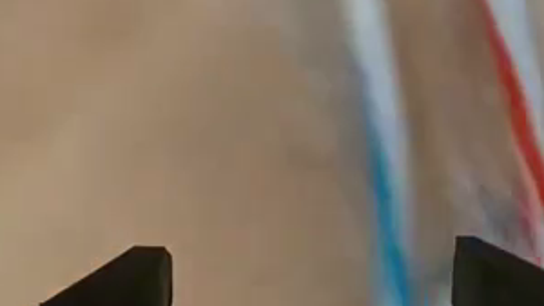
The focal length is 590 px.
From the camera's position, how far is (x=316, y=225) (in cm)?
15.0

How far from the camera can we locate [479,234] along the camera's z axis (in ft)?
0.490

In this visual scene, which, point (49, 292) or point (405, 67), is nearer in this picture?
point (405, 67)

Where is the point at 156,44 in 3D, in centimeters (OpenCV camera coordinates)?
(-2.7, -2.6, 13.7)

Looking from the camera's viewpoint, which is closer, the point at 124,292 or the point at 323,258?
the point at 124,292

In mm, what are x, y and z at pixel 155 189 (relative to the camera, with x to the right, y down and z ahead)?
(-30, 9, 148)

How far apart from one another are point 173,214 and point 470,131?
7.6 cm

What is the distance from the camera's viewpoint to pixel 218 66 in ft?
0.455

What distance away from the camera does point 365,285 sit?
15.4 centimetres

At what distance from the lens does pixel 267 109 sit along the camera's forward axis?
0.464 ft

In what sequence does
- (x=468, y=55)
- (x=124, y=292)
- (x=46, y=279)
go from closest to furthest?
(x=124, y=292)
(x=468, y=55)
(x=46, y=279)

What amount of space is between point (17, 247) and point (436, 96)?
114 mm

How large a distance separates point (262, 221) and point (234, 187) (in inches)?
0.45

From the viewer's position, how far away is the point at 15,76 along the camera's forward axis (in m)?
0.141

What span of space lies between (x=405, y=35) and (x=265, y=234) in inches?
2.36

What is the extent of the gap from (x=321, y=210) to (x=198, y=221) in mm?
32

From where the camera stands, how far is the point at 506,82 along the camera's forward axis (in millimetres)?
138

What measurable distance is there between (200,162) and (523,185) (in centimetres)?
7.9

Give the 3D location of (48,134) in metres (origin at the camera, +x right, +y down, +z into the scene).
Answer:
(-0.056, -0.005, 0.145)

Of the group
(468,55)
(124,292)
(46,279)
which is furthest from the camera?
(46,279)

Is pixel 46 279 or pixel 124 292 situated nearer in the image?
pixel 124 292

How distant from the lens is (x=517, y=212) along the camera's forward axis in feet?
0.483

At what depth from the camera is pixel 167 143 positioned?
0.475 feet
